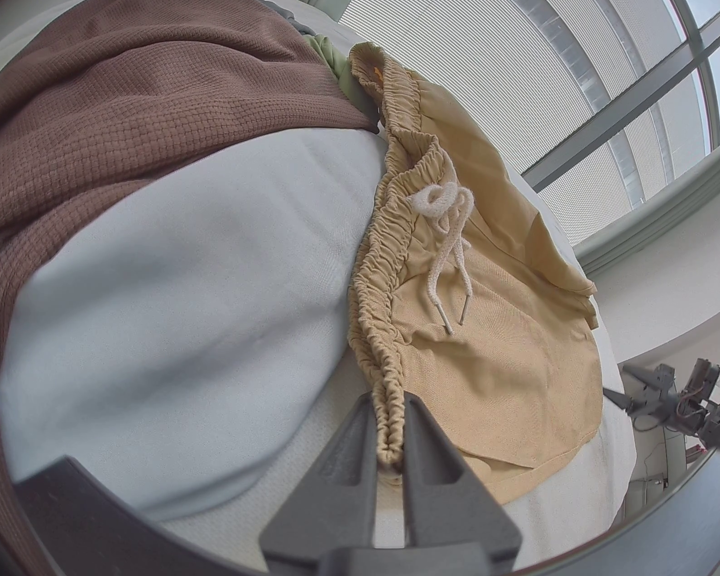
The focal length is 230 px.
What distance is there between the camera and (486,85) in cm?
77.8

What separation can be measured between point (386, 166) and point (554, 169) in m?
1.50

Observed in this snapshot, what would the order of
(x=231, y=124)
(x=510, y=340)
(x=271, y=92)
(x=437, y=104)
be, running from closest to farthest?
(x=231, y=124) → (x=271, y=92) → (x=437, y=104) → (x=510, y=340)

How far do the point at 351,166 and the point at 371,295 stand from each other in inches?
2.77

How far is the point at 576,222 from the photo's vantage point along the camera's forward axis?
120.0 centimetres

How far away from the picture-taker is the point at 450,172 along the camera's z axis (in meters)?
0.12

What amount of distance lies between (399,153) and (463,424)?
0.548 feet

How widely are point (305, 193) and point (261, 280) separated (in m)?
0.04

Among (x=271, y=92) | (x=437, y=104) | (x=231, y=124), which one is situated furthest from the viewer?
(x=437, y=104)

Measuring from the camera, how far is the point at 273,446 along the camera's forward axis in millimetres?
68

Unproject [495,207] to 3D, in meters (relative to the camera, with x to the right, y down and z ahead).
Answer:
(0.128, -0.077, 0.194)

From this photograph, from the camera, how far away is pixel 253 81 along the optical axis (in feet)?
0.30

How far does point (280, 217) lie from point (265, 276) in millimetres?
22

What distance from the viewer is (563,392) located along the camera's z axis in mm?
198

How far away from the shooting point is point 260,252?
2.85 inches

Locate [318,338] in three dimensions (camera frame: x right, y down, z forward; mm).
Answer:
(-16, 19, 90)

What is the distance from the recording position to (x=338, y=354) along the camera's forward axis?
0.10 metres

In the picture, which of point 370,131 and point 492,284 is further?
point 492,284

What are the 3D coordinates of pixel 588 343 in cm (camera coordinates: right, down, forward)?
(37.8, 10.1, 28.3)

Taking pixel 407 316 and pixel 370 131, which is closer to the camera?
pixel 407 316

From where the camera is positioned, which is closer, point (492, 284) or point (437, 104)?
point (437, 104)

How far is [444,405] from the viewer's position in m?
0.11

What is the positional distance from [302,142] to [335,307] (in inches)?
3.00
